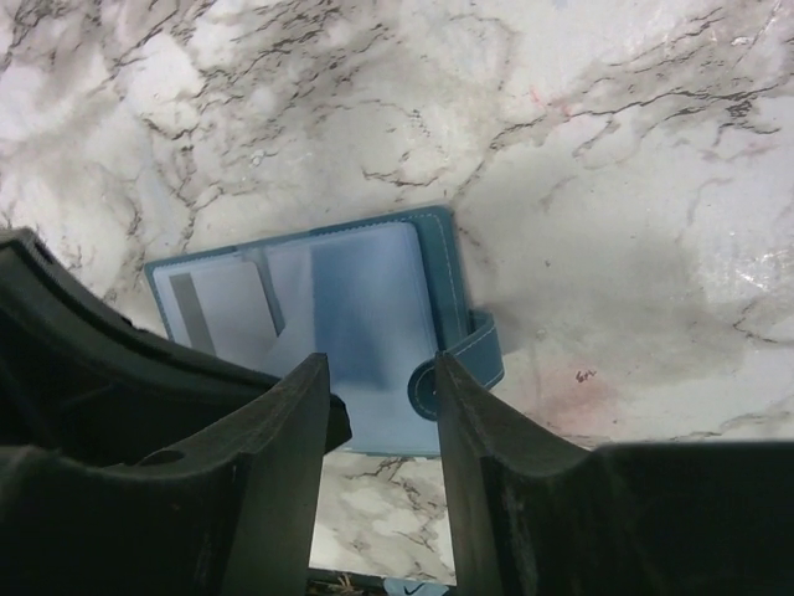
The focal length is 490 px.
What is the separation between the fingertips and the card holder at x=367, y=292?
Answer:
4.9 cm
